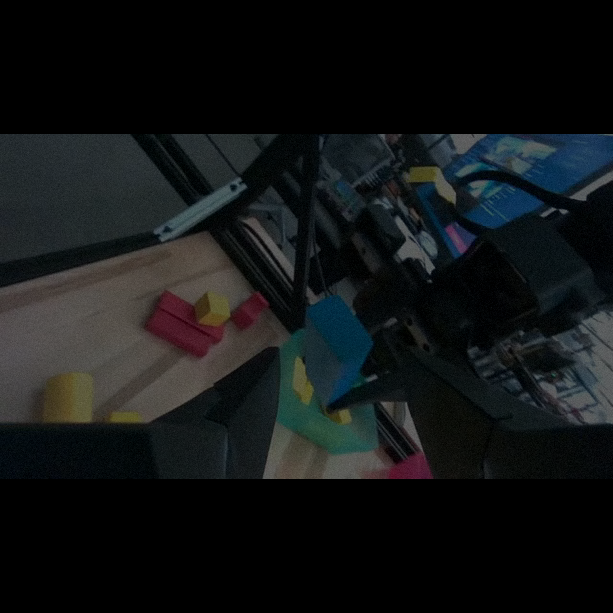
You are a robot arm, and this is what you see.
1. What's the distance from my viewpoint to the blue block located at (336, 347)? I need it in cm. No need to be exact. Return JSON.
{"value_cm": 13}
